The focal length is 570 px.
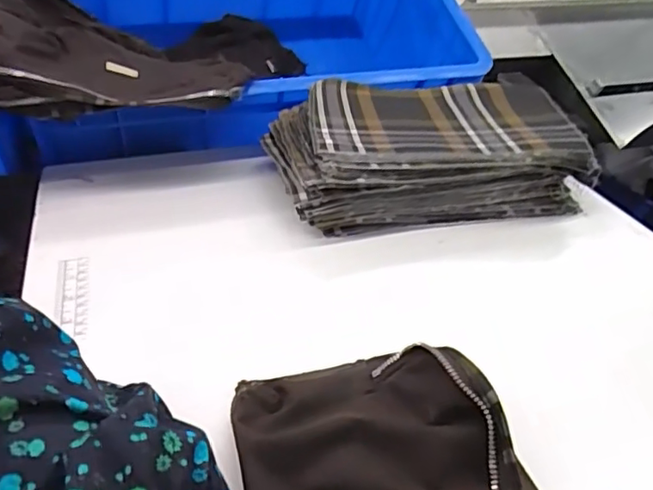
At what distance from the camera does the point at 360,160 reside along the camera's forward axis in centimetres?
49.4

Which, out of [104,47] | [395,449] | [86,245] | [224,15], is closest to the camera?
[395,449]

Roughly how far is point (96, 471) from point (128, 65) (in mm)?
487

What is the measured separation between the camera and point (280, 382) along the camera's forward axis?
354mm

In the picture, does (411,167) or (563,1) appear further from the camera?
(563,1)

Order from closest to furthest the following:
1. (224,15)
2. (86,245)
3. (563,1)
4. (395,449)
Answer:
(395,449), (86,245), (224,15), (563,1)

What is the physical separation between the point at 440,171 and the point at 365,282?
0.120 m

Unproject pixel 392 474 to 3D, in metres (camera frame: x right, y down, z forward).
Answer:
(0.032, 0.111, 0.283)

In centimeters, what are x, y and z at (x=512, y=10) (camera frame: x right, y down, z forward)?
(34.8, -44.0, 107.1)

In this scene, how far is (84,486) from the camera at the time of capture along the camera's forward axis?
205 mm

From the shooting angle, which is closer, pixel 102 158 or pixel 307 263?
pixel 307 263

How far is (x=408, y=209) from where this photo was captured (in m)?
0.515

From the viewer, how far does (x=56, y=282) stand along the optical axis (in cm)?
45.7

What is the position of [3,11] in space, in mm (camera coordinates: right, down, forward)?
(-308, -222, 520)

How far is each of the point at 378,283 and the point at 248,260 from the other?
113 mm

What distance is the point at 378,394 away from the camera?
13.85 inches

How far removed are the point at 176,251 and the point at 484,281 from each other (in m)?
0.265

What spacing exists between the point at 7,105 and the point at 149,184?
0.465ft

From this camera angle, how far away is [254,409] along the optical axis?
33.7 cm

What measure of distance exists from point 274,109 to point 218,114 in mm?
60

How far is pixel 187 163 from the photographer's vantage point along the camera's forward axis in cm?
59.7

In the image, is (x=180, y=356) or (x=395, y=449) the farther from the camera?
(x=180, y=356)

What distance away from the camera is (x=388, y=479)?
0.282 metres
